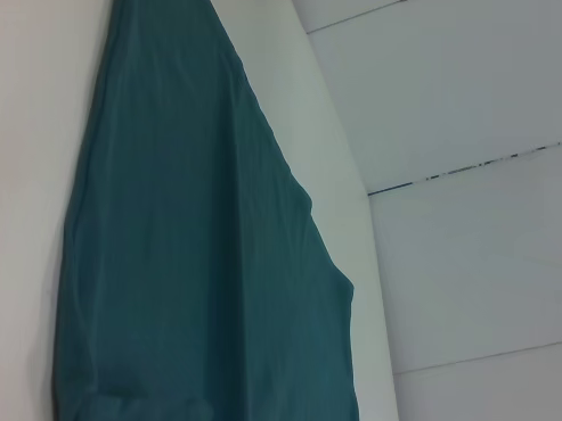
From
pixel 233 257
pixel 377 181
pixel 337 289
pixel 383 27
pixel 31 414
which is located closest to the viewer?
pixel 31 414

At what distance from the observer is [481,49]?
1.152 meters

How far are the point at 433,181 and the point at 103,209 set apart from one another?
109.1 cm

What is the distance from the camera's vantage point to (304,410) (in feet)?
1.862

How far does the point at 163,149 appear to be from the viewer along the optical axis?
0.421 metres

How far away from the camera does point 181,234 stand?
41.4 cm

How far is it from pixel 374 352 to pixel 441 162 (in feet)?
1.552

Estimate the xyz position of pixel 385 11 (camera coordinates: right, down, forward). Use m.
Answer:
(0.162, -0.309, 1.104)

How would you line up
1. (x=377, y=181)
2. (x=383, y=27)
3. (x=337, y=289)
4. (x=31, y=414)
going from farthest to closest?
(x=377, y=181)
(x=383, y=27)
(x=337, y=289)
(x=31, y=414)

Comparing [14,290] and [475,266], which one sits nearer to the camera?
[14,290]

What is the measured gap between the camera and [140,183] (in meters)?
0.378

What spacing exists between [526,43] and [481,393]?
560mm

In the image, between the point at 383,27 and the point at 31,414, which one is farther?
the point at 383,27

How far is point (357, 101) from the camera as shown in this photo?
4.016 ft

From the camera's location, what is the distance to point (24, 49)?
0.303 metres

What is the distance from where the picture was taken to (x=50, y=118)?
308 mm

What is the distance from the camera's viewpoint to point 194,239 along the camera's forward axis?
0.430 metres

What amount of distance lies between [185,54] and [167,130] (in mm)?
92

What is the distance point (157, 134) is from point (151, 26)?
7.8cm

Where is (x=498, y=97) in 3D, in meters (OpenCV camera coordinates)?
(0.373, -0.194, 1.219)

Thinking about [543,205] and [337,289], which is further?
[543,205]

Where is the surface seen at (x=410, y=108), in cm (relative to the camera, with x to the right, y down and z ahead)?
(22.7, -17.9, 123.6)

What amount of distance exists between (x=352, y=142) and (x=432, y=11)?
0.919 ft
